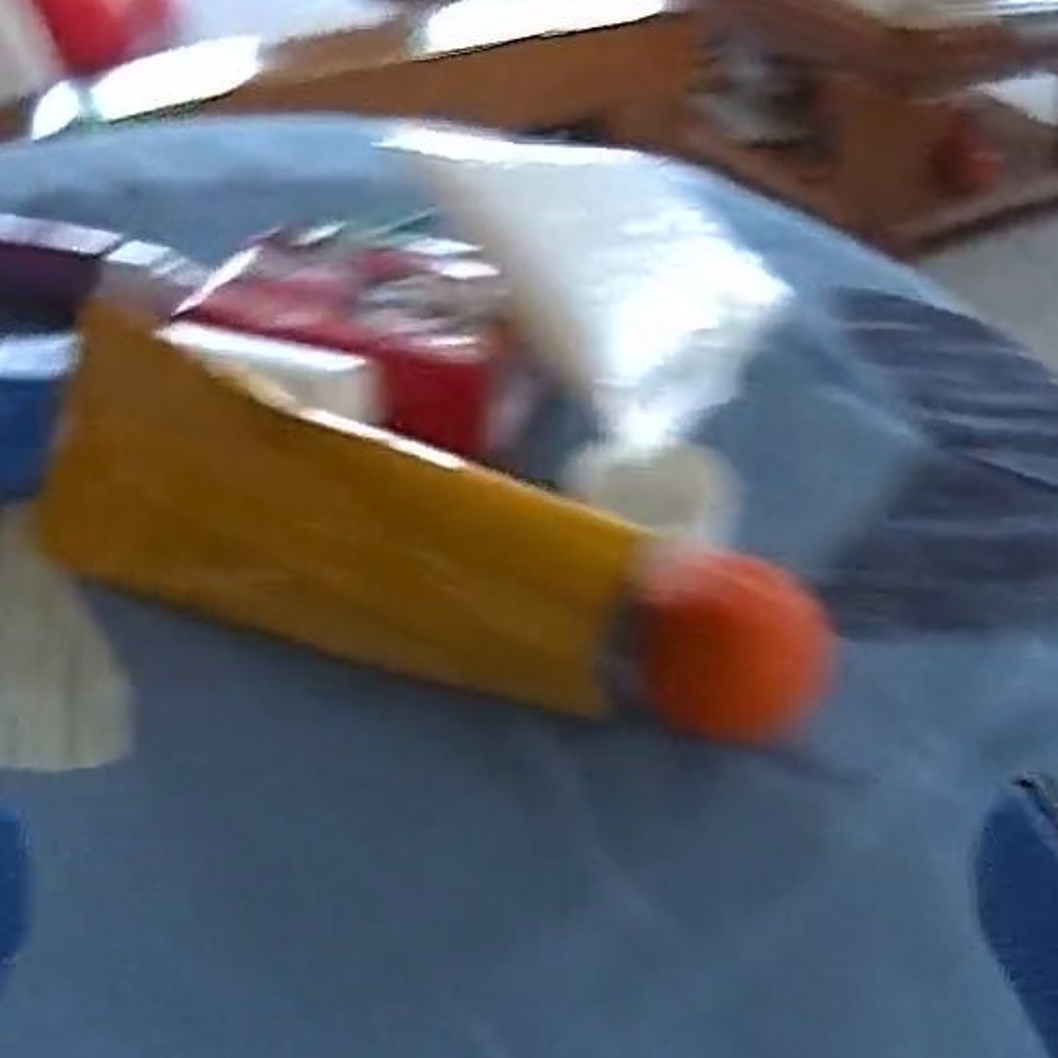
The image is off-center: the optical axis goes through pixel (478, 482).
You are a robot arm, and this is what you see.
(1) x, y, z in cm of the yellow wrapper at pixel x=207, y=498 relative to the camera (x right, y down, z forward)?
Solution: (-6.2, 0.3, 26.6)
(2) With the camera at the origin and axes x right, y down, z forward, what are the coordinates of the orange ball in cm?
Solution: (5.2, 3.4, 24.7)
